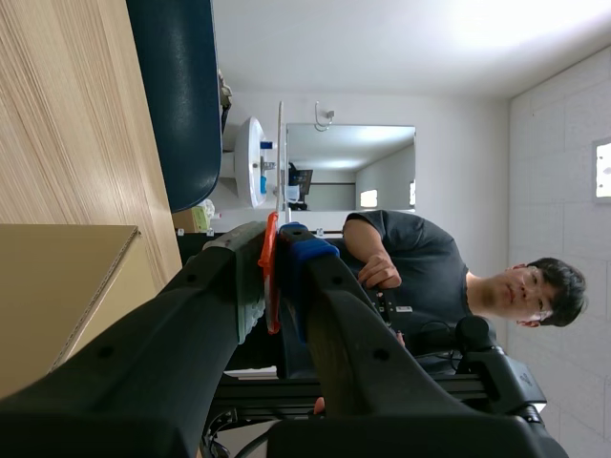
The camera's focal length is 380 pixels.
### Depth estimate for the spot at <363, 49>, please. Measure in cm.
204.2 centimeters.

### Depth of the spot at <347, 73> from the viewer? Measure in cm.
236.6 centimeters.

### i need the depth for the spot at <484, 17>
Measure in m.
1.690 meters.

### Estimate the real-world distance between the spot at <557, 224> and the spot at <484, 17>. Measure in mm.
1317 millimeters.

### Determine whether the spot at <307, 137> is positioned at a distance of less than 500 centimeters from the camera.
Yes.

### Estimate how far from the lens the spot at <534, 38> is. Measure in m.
1.863 meters.

